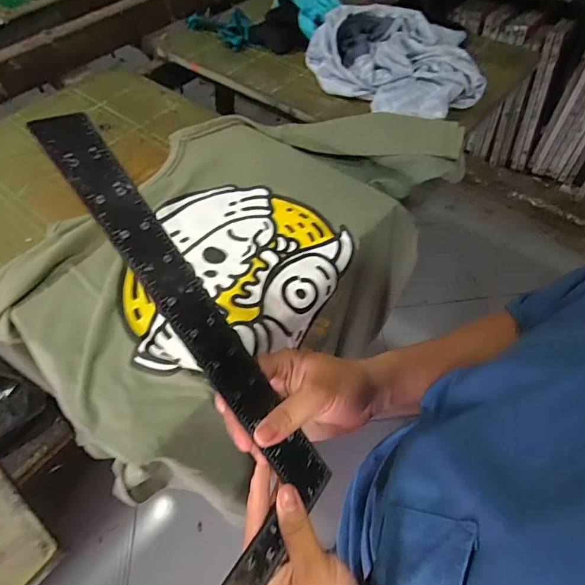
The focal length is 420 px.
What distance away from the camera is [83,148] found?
26.6cm

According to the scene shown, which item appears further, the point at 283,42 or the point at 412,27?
the point at 283,42

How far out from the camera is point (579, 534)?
0.16 meters

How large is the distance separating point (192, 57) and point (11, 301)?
0.56 meters

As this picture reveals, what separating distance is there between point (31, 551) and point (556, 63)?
206.8 centimetres

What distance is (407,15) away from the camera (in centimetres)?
70.8

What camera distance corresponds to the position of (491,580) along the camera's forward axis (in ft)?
0.60

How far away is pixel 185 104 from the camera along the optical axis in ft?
2.29

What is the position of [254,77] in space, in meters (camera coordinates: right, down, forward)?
(-0.064, -0.369, 0.723)

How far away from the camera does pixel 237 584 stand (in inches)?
9.60

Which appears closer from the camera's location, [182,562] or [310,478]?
[310,478]

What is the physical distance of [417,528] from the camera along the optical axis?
0.852 feet

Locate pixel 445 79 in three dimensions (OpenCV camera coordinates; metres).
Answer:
(0.225, -0.314, 0.605)

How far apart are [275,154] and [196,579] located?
111.7 cm

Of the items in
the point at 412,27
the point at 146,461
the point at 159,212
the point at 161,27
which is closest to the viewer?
the point at 146,461

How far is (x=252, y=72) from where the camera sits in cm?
73.2

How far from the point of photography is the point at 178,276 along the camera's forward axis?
0.28 meters

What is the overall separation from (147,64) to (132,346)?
794mm

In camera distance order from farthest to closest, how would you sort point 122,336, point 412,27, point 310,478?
1. point 412,27
2. point 122,336
3. point 310,478

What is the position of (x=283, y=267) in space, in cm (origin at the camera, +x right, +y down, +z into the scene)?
(-0.9, -2.7, 46.7)

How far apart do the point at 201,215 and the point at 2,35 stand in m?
0.78

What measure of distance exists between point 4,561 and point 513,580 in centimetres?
36.0

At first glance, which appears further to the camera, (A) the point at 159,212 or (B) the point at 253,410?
(A) the point at 159,212
